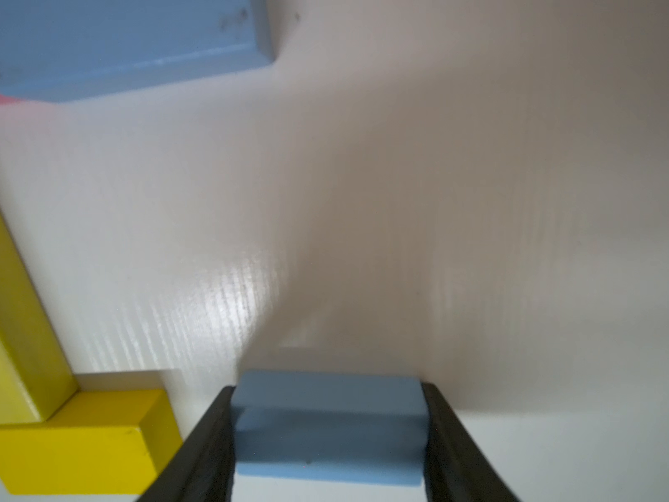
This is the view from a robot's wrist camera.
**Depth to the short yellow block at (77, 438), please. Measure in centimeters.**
9.0 cm

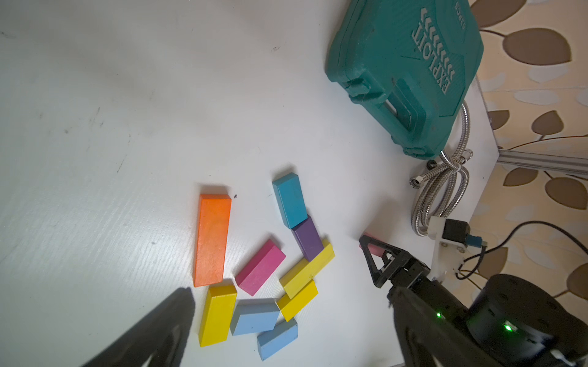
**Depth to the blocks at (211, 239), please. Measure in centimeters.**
20.5 cm

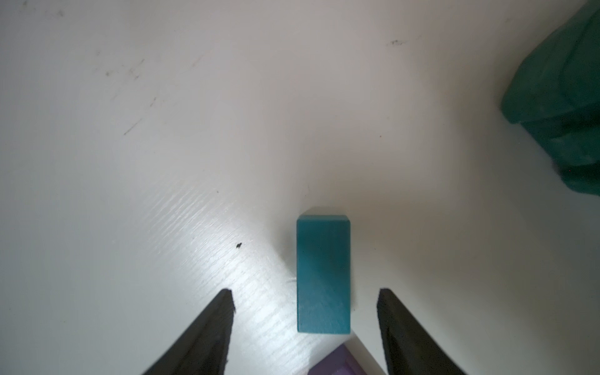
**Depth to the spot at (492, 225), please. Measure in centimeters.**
12.5 cm

